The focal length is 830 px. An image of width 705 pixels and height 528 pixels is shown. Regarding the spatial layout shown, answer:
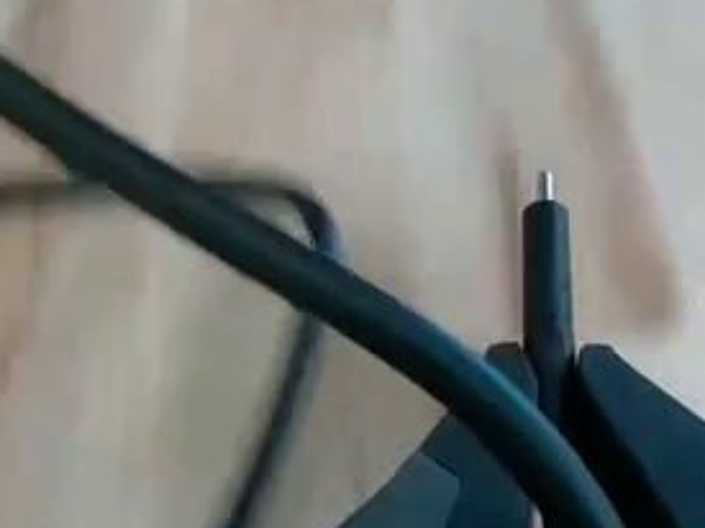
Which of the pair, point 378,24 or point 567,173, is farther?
point 378,24

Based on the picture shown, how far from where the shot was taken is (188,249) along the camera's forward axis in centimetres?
15.2

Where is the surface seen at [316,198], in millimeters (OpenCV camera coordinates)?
(-6, -12, 157)

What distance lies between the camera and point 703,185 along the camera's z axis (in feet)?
0.494

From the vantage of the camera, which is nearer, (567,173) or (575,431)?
(575,431)

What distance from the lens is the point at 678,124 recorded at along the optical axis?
0.528 ft

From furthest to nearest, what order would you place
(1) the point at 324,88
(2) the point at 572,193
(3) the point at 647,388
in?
(1) the point at 324,88 > (2) the point at 572,193 > (3) the point at 647,388

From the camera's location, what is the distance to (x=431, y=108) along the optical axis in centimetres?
16.9

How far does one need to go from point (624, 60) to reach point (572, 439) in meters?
0.111

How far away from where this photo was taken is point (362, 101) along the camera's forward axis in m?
0.171

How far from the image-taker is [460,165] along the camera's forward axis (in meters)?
0.159

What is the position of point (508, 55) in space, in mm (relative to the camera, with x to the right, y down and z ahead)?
(34, -45, 177)

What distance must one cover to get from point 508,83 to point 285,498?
0.315 feet

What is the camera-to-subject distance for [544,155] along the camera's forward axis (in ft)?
0.520

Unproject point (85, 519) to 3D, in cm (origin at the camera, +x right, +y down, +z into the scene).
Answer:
(-3.7, 3.6, 12.4)

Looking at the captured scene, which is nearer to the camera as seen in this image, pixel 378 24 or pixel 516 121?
pixel 516 121

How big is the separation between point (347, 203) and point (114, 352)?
4.7 cm

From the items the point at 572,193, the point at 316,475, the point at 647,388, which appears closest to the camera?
the point at 647,388

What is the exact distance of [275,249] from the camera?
7.2 centimetres

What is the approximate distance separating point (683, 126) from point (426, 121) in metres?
0.052

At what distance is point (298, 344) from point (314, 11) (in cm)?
8.8

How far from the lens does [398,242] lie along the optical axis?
14.9 centimetres

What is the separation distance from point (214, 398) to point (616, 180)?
82 mm
